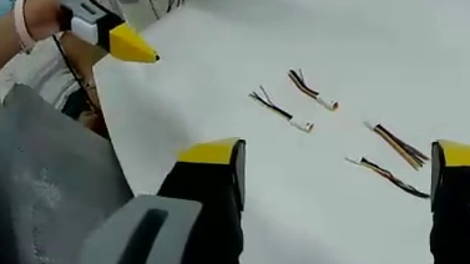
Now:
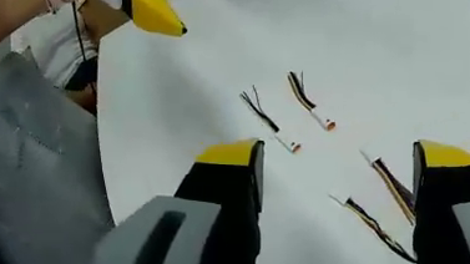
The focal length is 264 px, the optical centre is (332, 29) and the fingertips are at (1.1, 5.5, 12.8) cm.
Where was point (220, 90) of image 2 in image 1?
[228, 93]
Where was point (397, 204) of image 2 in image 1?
[403, 158]
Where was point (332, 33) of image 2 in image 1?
[318, 34]
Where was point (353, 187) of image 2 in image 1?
[364, 149]
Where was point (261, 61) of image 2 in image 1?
[259, 63]
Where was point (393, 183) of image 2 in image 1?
[396, 143]
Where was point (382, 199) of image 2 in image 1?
[390, 155]
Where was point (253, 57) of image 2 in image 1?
[253, 62]
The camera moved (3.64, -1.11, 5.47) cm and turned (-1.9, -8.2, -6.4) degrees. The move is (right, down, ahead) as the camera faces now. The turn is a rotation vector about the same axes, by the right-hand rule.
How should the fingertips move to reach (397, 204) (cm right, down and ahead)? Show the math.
In image 1: (403, 158)
Lens distortion: too large to triangulate
Depth by eye ≈ 16.8 cm
Right of the camera ≈ 5.0 cm
Down from the camera ≈ 13.7 cm
Offset = (right, down, depth) − fingertips = (5.0, 13.7, 16.8) − (1.1, 5.5, 12.8) = (3.9, 8.2, 4.0) cm
If I closed now, would that point be between the fingertips? no
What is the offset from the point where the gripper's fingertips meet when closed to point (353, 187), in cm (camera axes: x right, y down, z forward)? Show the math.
In image 1: (364, 149)
Lens distortion: too large to triangulate
Depth by eye ≈ 18.6 cm
Right of the camera ≈ 1.7 cm
Down from the camera ≈ 12.9 cm
Offset = (right, down, depth) − fingertips = (1.7, 12.9, 18.6) − (1.1, 5.5, 12.8) = (0.6, 7.4, 5.8) cm
If I closed now, would that point be between the fingertips? no
